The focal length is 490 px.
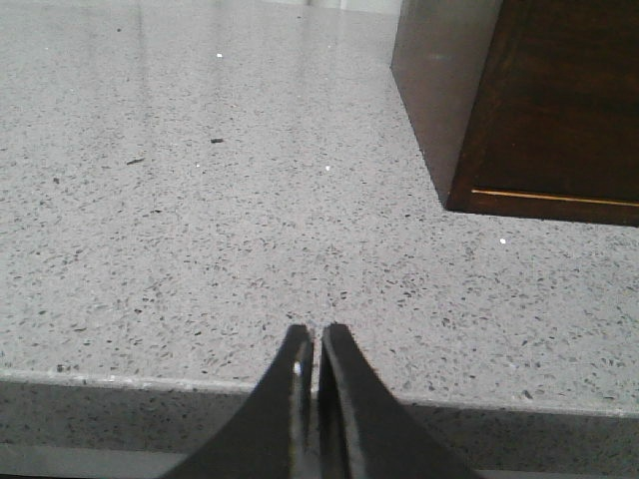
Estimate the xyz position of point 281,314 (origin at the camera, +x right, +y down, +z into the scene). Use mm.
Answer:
(-15, 38, 195)

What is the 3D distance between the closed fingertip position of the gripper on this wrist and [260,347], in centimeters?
7.0

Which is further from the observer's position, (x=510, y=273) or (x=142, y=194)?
(x=142, y=194)

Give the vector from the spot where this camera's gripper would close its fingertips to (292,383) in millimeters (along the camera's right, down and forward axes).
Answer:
(-4, -5, -32)

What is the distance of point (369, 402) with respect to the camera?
0.080 meters

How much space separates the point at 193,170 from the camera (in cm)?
28.3

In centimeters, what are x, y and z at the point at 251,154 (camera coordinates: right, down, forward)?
(-4.3, -4.1, 30.5)

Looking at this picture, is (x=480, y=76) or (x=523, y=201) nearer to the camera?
(x=480, y=76)

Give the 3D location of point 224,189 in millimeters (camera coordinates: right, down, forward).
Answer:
(-52, -17, 268)

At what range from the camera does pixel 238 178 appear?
0.279 metres

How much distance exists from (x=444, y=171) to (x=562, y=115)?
64mm

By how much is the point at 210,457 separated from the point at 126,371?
0.390 ft

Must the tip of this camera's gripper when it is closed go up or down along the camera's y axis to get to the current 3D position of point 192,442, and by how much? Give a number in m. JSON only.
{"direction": "down", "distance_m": 0.047}

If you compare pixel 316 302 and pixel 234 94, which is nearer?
pixel 316 302

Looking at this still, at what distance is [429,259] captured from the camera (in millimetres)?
232

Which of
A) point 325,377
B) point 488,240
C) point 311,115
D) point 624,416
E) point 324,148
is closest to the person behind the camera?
point 325,377

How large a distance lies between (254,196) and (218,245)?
0.152 feet

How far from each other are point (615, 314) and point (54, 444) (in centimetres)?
22.7

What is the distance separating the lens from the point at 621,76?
224 millimetres

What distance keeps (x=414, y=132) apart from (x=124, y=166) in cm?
19.6

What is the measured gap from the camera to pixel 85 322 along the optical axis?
18.4 cm

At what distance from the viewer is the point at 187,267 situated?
8.41 inches

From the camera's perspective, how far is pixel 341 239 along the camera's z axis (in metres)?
0.240

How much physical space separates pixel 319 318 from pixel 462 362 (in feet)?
0.185

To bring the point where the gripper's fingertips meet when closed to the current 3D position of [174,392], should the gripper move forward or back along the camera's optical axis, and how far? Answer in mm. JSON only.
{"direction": "forward", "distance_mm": 50}

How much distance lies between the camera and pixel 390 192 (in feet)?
0.923

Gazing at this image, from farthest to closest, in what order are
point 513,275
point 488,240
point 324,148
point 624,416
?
point 324,148 → point 488,240 → point 513,275 → point 624,416
